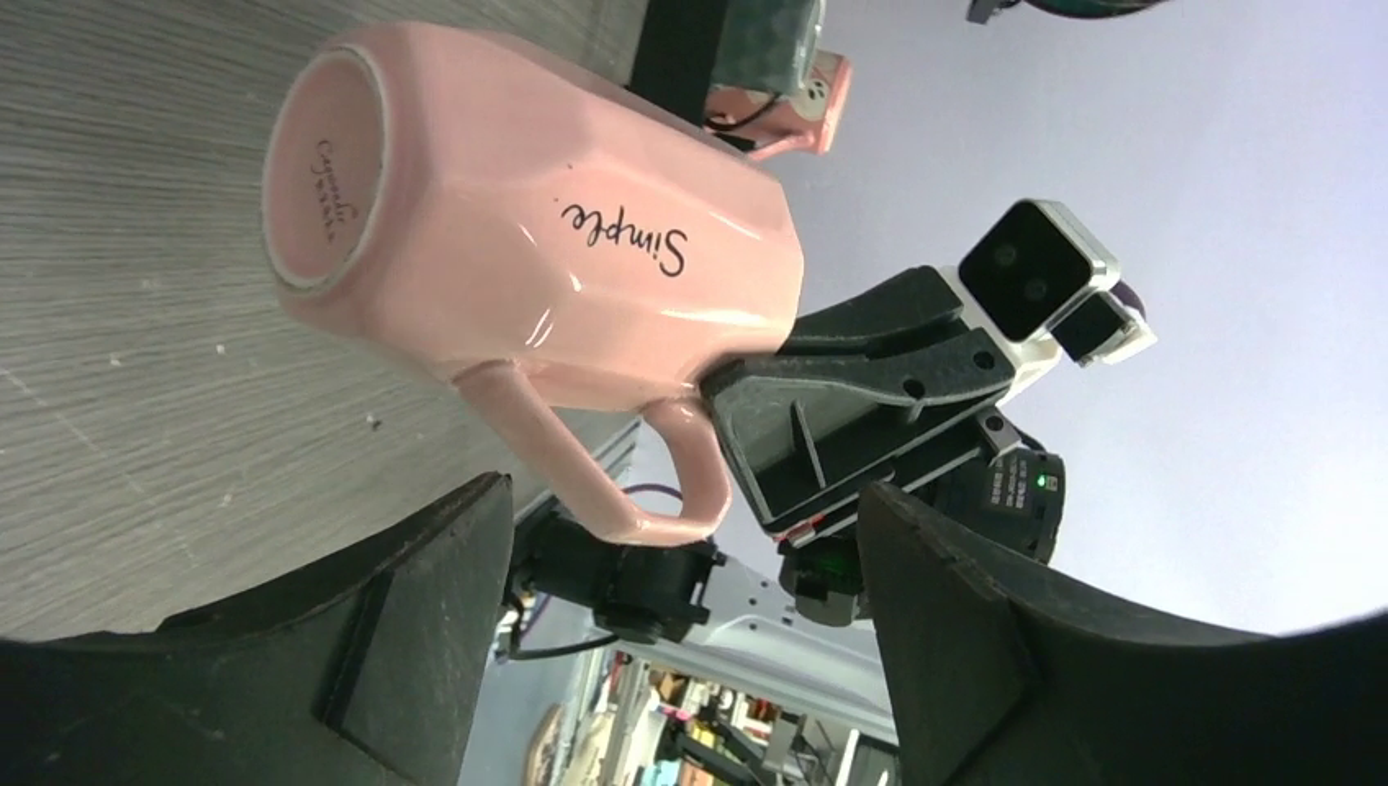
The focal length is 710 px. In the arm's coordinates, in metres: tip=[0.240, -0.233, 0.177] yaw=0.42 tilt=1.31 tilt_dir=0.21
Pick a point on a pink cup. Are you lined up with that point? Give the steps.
Pink cup: pixel (522, 233)
Where the gripper would land if lowered vertically: (44, 321)
Offset right in the picture ≈ 0.023 m
Offset up in the picture ≈ 0.042 m
Picture right, in the arm's axes = (cos(yaw), sin(yaw)) = (cos(0.42), sin(0.42)) = (0.913, 0.408)
Picture up, in the arm's axes = (-sin(yaw), cos(yaw)) = (-0.408, 0.913)
Move = offset right × picture right + offset up × picture up = 0.023 × (0.913, 0.408) + 0.042 × (-0.408, 0.913) = (0.004, 0.048) m
Target = tip + move = (0.240, -0.233) + (0.004, 0.048) = (0.244, -0.185) m
Distance to move = √(0.004² + 0.048²) = 0.048 m
Lined up (within 0.02 m)? 0.048 ≥ 0.02, so no
